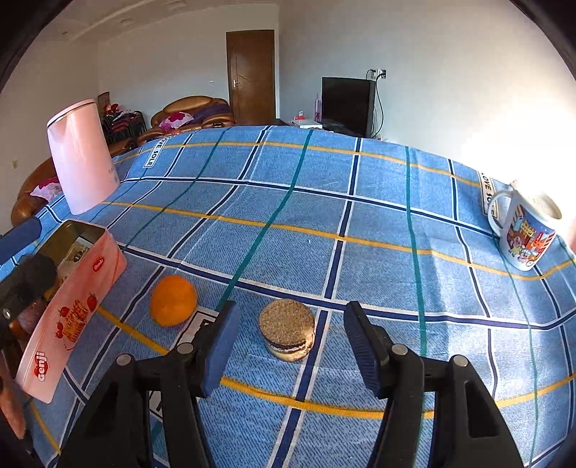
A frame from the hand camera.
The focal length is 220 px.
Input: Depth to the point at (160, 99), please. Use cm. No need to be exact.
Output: Depth: 276 cm.
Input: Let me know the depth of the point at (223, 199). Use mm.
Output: Close to 276 mm.
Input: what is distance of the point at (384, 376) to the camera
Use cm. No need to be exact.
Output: Maybe 6 cm.
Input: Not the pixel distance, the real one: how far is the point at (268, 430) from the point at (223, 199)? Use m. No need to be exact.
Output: The distance is about 0.26 m.
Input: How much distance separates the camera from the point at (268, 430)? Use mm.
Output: Maybe 96 mm.
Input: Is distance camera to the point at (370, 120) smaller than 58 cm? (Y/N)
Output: N
